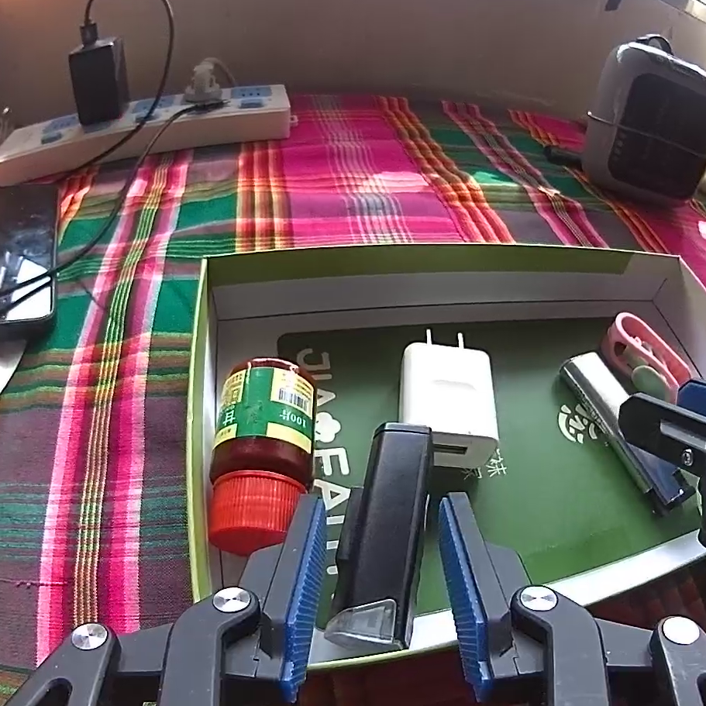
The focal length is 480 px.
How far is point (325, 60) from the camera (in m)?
0.404
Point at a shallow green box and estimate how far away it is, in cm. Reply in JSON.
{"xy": [342, 311], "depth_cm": 20.1}
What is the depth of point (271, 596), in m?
0.083
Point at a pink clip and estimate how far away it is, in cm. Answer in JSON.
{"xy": [631, 346], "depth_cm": 19.2}
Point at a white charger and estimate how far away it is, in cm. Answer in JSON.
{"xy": [446, 380], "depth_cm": 16.2}
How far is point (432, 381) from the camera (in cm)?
16.2
